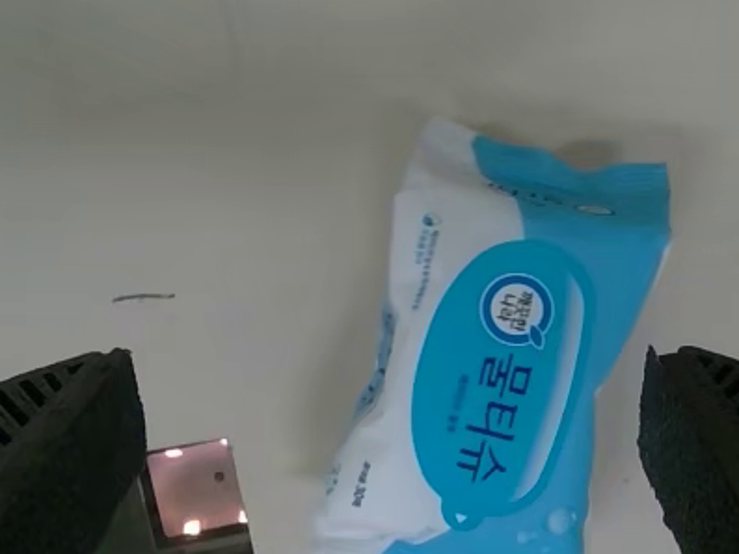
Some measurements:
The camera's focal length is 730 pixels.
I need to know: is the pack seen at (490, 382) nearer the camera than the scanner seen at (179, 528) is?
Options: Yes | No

Yes

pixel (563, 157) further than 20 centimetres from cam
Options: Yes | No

Yes

